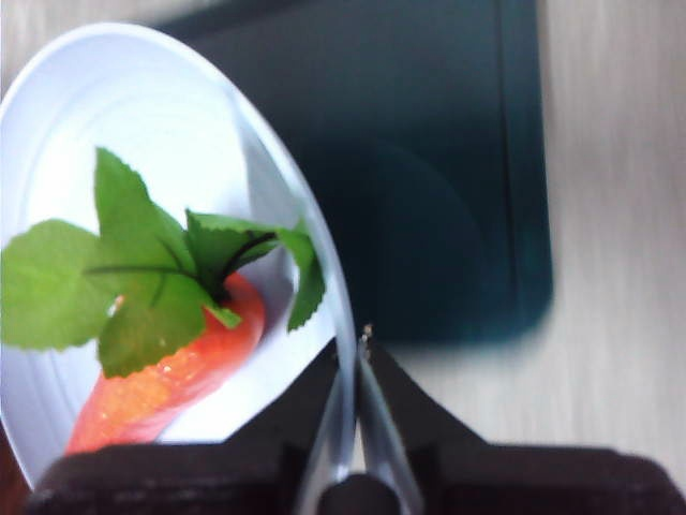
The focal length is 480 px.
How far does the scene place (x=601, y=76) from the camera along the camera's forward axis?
0.170m

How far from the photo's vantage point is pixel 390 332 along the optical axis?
200 millimetres

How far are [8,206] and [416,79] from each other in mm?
174

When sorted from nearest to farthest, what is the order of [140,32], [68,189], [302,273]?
[302,273]
[140,32]
[68,189]

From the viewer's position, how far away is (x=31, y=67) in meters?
0.167

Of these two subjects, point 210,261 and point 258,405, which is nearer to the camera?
point 210,261

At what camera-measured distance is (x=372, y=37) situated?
200 mm

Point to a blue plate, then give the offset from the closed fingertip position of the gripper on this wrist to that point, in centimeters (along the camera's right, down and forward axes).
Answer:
(65,130), offset (-10.9, -7.7, 6.1)

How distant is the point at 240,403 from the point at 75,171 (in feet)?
0.369

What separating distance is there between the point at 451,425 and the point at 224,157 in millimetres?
115

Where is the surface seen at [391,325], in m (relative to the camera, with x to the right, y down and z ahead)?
(0.017, 0.029, 0.200)

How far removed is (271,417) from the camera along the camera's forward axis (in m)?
0.087

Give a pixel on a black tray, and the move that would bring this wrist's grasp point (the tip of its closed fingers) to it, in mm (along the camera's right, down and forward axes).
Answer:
[429, 160], offset (30, -68, 69)

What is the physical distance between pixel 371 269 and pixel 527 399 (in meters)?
0.078

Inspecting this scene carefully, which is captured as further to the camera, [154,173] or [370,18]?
[370,18]

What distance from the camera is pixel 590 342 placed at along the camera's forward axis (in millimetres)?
174

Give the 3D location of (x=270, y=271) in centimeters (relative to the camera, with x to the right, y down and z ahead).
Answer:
(-2.8, 0.6, 16.9)

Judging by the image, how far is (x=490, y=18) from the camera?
0.595 ft

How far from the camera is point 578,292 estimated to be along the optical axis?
6.89 inches

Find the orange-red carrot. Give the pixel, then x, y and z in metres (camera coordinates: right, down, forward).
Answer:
(162, 376), at (-0.061, 0.039, 0.157)
